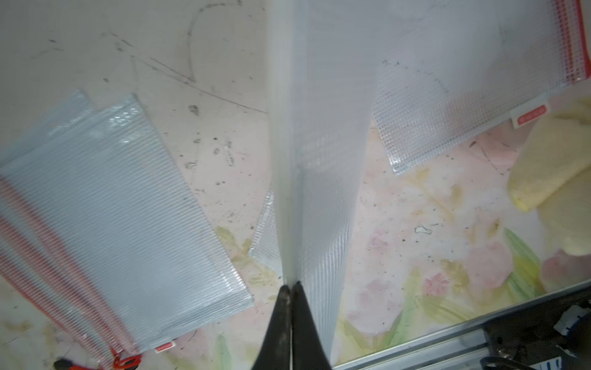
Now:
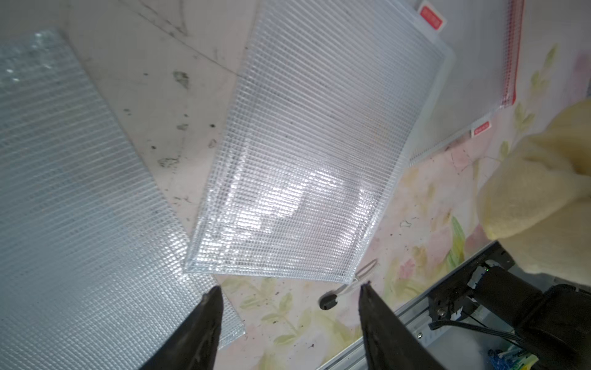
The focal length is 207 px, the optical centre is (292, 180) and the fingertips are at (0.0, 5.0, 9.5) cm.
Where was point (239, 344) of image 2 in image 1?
[251, 315]
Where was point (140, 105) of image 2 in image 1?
[173, 129]
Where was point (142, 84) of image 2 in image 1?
[173, 116]
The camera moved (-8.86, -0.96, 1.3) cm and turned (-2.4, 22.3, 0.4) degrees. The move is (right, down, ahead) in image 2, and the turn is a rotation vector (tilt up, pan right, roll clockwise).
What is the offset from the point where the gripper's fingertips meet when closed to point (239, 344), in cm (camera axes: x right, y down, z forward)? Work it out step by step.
Match in image 1: (251, 315)
Lens distortion: small
With the camera's turn undone = (251, 315) rotated by (2.4, -22.3, -0.4) degrees = (159, 325)
Disparity in x = 159 − 239 = -80 px
Pixels from centre = 159 − 292 = -133 px
Depth = (focal length × move right − pixels from centre × move ahead) ÷ disparity = (207 × (-8.86) − (-133) × 1.3) ÷ (-80) = (-1834.02 − (-172.9)) ÷ (-80) = -1661.12 ÷ (-80) = 20.8 cm
Right of the camera ≈ -5.3 cm
Down from the camera ≈ 15.4 cm
From the fingertips = (right, down, depth) − fingertips = (-5.3, 15.4, 20.8) − (0.0, 5.0, 9.5) = (-5.3, 10.4, 11.3) cm
Would closing now pinch that exact spot? no
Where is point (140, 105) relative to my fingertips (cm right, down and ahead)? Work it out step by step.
Match in image 1: (173, 129)
Lens distortion: small
With the camera's turn undone = (173, 129) rotated by (2.4, -22.3, -0.4) degrees = (21, 98)
Disparity in x = 21 − 140 = -119 px
Pixels from centre = 21 − 292 = -271 px
Depth = (focal length × move right − pixels from centre × move ahead) ÷ disparity = (207 × (-8.86) − (-271) × 1.3) ÷ (-119) = (-1834.02 − (-352.3)) ÷ (-119) = -1481.72 ÷ (-119) = 12.5 cm
Right of the camera ≈ -9.2 cm
Down from the camera ≈ -4.2 cm
From the fingertips = (right, down, depth) − fingertips = (-9.2, -4.2, 12.5) − (0.0, 5.0, 9.5) = (-9.2, -9.2, 3.0) cm
Would closing now pinch that exact spot? no
